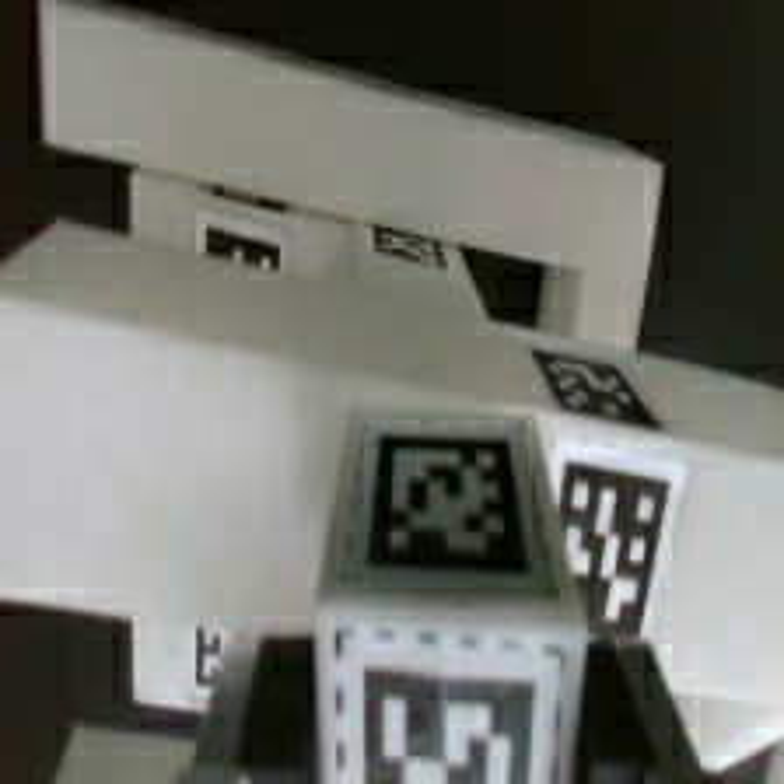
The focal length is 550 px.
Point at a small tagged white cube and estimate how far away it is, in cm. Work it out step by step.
Position in the image: (449, 631)
Edge pixels: (320, 598), (575, 598)
Apparent size = 575 - 320 = 255 px
Actual size ≈ 3.0 cm
Distance = focal length · actual size / apparent size = 550 · 3.0 / 255 = 6.5 cm
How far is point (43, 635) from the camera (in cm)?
21.2
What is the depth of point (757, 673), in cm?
11.3
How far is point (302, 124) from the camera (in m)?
0.15
